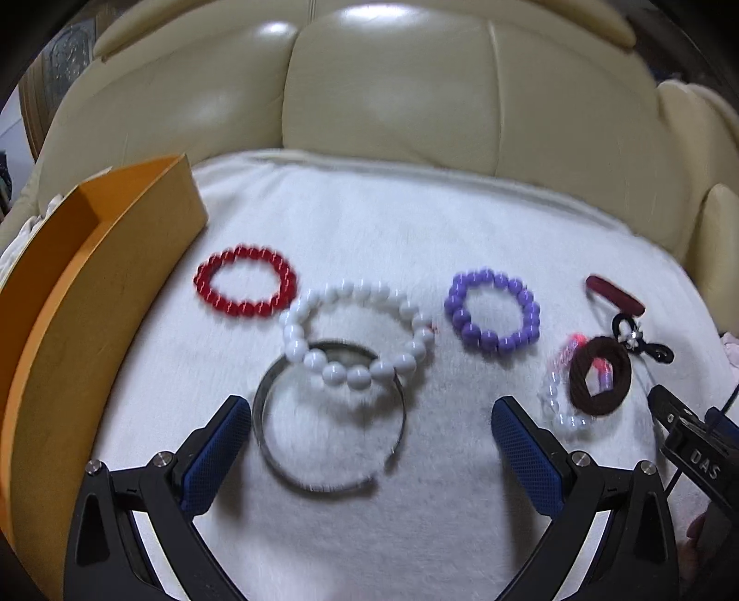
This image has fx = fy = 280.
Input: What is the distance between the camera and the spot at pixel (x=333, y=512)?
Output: 8.8 centimetres
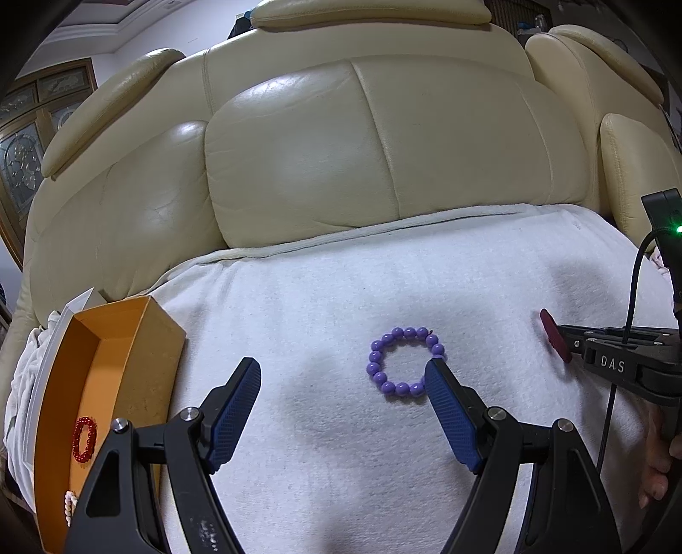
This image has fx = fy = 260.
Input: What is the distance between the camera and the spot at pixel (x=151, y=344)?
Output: 17.7 centimetres
